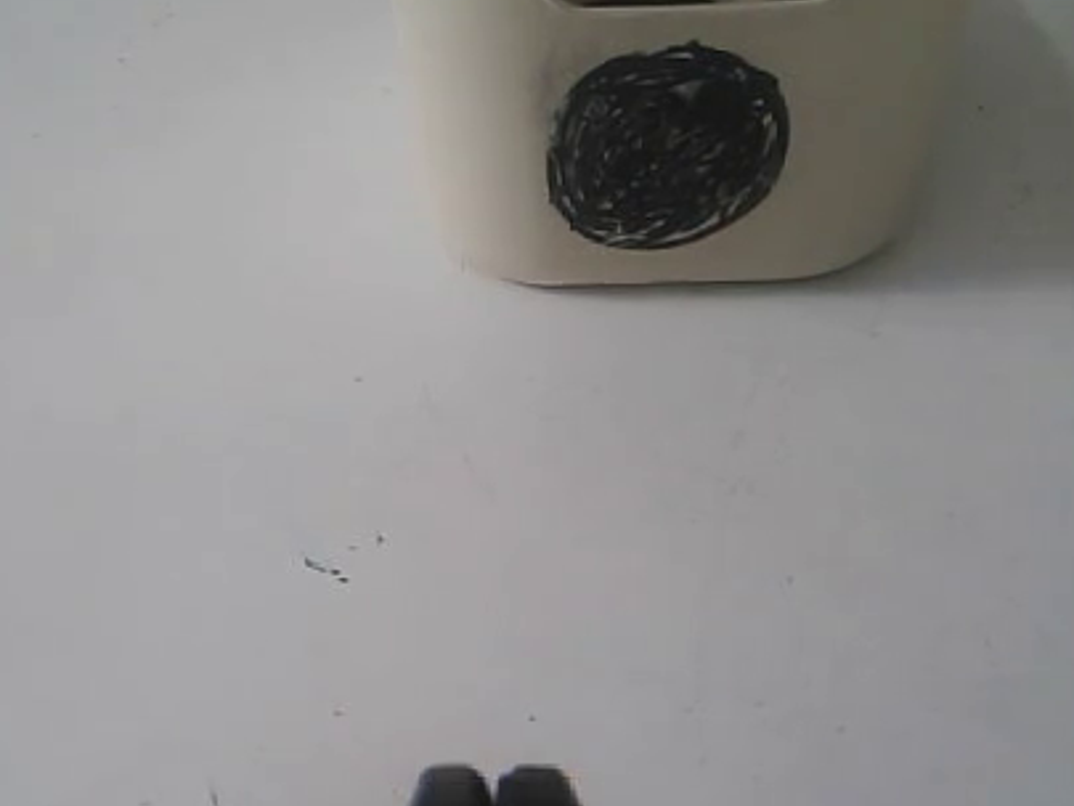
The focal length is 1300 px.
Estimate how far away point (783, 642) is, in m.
0.297
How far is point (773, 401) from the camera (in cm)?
36.3
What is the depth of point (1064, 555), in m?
0.315
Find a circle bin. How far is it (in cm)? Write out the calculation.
Location: (645, 123)
Endpoints: (417, 110), (934, 110)
Span in pixels = 934 - 417 = 517 px
Physical span ≈ 14.2 cm
Distance = focal length × physical span / span in pixels = 1300 × 14.2 / 517 = 35.7 cm
